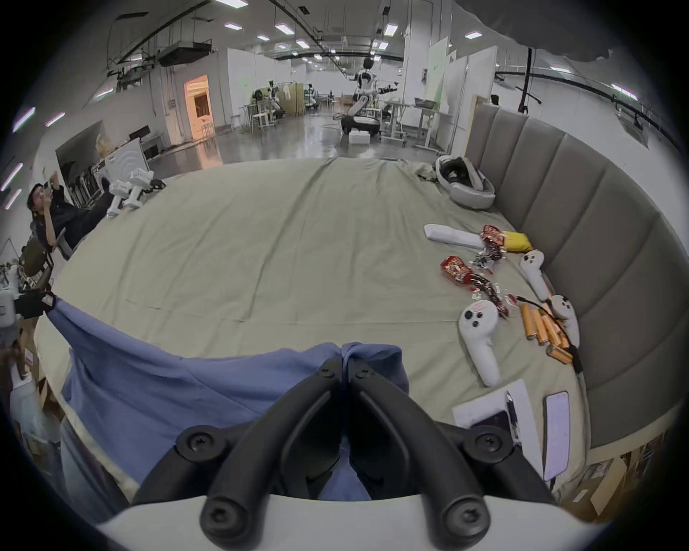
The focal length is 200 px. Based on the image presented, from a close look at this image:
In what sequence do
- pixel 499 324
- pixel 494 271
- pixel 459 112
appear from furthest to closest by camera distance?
pixel 459 112 → pixel 494 271 → pixel 499 324

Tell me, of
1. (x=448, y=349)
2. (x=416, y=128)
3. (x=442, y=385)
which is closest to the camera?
(x=442, y=385)

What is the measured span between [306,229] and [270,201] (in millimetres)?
184

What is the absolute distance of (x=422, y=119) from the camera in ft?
10.513

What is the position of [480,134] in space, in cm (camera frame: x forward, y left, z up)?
(55.2, -53.2, 55.2)

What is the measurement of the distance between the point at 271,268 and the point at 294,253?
0.178ft

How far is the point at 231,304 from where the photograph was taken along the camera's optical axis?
30.3cm

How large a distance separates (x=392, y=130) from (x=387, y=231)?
3.576 metres

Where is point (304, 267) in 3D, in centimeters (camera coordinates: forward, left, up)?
(36.1, 7.1, 1.5)

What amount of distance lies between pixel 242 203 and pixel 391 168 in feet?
1.803

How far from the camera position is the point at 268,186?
0.586 metres

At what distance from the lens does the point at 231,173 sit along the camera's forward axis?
2.283ft

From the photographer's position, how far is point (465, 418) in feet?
0.645

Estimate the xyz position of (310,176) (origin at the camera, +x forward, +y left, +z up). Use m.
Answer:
(0.634, 0.114, 0.338)

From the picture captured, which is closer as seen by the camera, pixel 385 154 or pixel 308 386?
pixel 308 386

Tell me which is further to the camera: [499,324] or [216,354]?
[499,324]

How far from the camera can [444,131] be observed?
2.665 m

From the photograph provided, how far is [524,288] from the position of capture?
337 mm

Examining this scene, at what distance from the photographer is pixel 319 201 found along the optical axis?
1.686 ft

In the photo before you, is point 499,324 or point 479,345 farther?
point 499,324

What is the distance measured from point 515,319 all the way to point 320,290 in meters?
0.370

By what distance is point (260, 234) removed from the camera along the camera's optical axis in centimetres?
42.1

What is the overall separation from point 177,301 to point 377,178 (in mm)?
654
